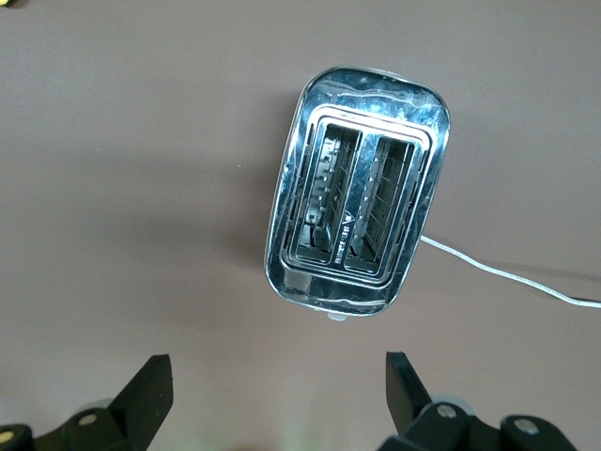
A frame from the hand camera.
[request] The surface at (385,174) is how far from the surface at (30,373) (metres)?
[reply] About 0.675 m apart.
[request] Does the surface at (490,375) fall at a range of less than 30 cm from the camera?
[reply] No
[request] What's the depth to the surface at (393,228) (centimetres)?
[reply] Maybe 37.5 cm.
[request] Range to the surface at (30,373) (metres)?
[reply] About 0.620 m from the camera.
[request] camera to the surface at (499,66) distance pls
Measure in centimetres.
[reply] Its depth is about 49.2 cm.
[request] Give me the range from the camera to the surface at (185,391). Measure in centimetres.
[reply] Roughly 62.5 cm.
